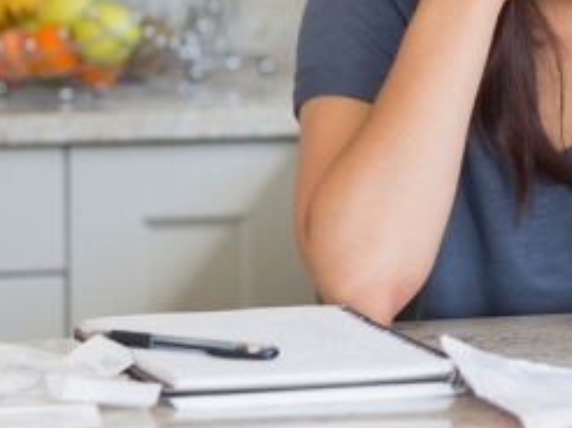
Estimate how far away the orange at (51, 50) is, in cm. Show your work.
Edge pixels: (53, 23), (53, 78)
True size across the line of sight ≈ 7.2 cm
Apparent size = 78 − 23 = 55 px
Focal length ≈ 2480 px
Distance from the camera = focal length × true size ÷ apparent size = 2480 × 7.2 ÷ 55 = 324.7 cm
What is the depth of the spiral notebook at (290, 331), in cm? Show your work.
Edge pixels: (79, 329), (454, 374)
True size across the line of sight ≈ 23.0 cm
Apparent size = √((454 − 79)² + (374 − 329)²) = 378 px
Distance from the camera = focal length × true size ÷ apparent size = 2480 × 23.0 ÷ 378 = 150.9 cm
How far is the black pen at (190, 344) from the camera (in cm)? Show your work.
Edge pixels: (104, 337), (278, 354)
True size across the line of sight ≈ 11.0 cm
Apparent size = √((278 − 104)² + (354 − 337)²) = 175 px
Distance from the camera = focal length × true size ÷ apparent size = 2480 × 11.0 ÷ 175 = 155.9 cm
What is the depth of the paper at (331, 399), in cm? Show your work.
Edge pixels: (170, 408), (461, 392)
True size across the line of sight ≈ 17.1 cm
Apparent size = √((461 − 170)² + (408 − 392)²) = 291 px
Distance from the camera = focal length × true size ÷ apparent size = 2480 × 17.1 ÷ 291 = 145.7 cm
